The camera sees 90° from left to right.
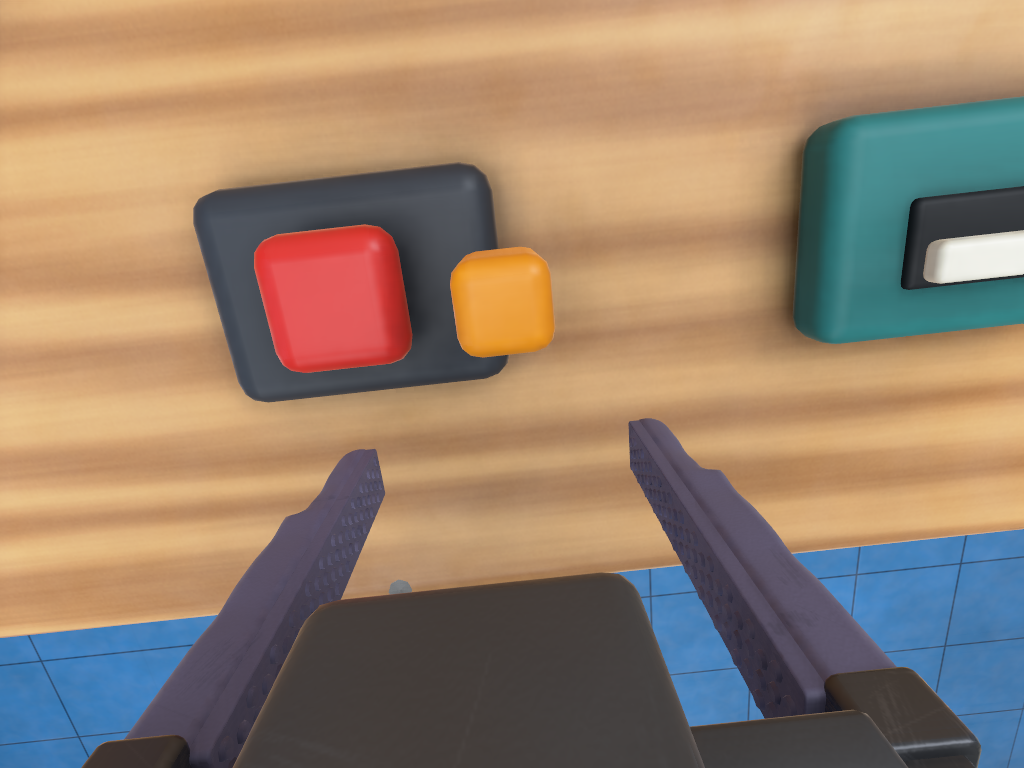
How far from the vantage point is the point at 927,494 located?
0.27 metres

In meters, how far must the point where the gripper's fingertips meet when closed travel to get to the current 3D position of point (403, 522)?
0.13

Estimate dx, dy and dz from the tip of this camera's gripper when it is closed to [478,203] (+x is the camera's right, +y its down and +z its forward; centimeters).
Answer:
(-1.1, -9.4, 3.1)

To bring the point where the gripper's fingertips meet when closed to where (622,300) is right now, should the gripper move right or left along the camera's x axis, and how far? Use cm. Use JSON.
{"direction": "right", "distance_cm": 5.4}

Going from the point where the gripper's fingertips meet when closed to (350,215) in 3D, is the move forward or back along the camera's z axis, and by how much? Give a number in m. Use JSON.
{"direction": "forward", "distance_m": 0.029}

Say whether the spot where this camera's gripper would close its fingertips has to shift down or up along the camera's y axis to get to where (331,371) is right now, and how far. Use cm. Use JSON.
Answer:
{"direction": "up", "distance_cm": 2.9}

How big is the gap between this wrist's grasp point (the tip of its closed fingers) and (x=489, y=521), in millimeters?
115

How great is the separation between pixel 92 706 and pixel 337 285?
5.694ft

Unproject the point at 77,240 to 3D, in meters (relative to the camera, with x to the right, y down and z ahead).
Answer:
(-0.189, -0.063, 0.223)

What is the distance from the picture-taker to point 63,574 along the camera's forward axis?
0.27 meters

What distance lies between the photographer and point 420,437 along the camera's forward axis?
0.836ft

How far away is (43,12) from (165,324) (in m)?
0.12

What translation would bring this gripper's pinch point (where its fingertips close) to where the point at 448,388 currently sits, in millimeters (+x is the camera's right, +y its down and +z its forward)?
(-28, -22, 81)

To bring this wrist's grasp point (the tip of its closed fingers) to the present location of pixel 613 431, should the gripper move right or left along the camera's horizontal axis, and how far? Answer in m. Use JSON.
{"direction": "right", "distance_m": 0.053}

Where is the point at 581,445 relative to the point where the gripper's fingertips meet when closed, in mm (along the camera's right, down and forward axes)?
(38, 7, 91)

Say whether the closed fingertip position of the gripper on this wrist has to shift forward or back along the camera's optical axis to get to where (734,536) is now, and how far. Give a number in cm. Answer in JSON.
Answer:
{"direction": "back", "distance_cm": 6.6}

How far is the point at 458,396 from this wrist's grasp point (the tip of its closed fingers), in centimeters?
8.7

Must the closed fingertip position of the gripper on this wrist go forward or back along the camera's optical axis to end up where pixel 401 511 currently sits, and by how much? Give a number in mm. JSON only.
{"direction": "forward", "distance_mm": 100}

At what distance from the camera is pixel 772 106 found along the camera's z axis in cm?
21.4

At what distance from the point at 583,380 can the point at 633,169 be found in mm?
96
